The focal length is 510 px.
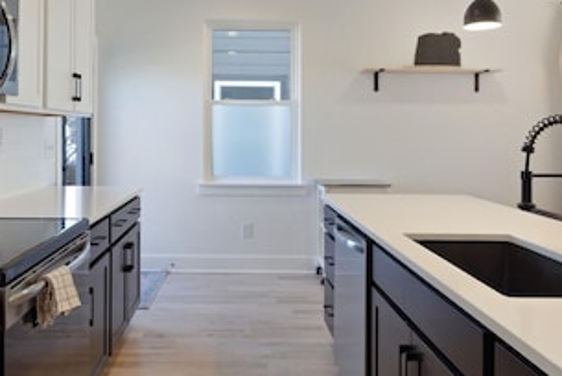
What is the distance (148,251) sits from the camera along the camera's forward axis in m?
4.46

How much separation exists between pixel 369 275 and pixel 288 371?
3.14 feet

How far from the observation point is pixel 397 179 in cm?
464

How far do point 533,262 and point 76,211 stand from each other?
5.89 feet

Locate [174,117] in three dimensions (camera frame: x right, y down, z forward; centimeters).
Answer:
(-95, -64, 437)

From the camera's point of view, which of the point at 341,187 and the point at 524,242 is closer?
the point at 524,242

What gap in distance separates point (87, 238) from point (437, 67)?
3.43 m

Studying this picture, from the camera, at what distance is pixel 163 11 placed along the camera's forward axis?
4234 mm

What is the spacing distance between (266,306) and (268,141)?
1.56 meters

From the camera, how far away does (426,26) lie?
14.8 feet

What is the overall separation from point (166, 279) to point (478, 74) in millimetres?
3237

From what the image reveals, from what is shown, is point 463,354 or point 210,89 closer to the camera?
point 463,354

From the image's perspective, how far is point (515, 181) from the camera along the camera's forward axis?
15.5 ft

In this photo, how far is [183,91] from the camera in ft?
14.3

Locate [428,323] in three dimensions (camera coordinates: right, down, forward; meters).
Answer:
(0.39, 0.36, 1.46)

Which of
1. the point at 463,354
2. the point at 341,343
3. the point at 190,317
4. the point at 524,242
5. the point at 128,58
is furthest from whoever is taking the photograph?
the point at 128,58

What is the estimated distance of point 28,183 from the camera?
114 inches

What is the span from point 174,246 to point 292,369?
205 cm

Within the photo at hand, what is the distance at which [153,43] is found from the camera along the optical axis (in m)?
4.26

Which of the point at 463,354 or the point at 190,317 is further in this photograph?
the point at 190,317

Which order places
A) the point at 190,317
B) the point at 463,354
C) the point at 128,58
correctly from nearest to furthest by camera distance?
the point at 463,354, the point at 190,317, the point at 128,58

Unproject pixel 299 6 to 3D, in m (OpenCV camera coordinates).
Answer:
(0.15, -1.61, 4.37)

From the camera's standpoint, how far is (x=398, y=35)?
4.48 metres
